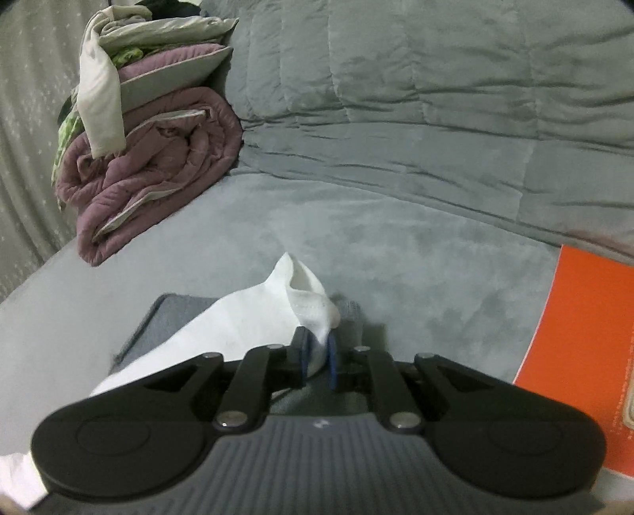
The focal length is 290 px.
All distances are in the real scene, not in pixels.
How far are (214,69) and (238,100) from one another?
14.8cm

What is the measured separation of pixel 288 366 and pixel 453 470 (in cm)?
6.0

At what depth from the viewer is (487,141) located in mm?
251

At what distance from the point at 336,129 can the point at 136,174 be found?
49.1 cm

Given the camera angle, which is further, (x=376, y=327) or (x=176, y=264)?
(x=176, y=264)

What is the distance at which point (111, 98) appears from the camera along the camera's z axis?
0.445 m

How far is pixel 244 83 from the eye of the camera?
578mm

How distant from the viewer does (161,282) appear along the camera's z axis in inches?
13.87

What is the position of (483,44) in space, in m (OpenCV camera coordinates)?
(0.164, -0.218, 0.199)

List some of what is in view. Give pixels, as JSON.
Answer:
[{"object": "orange box", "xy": [586, 337]}]

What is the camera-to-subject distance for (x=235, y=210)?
1.514 ft

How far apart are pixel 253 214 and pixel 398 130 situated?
230 mm

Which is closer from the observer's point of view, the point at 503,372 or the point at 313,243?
the point at 503,372

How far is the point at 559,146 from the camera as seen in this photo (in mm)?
188

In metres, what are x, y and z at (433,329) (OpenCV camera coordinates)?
(0.075, 0.044, 0.180)

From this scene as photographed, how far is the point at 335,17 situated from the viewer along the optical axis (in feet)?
1.074

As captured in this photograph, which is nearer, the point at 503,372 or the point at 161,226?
the point at 503,372

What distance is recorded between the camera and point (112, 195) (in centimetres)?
55.1
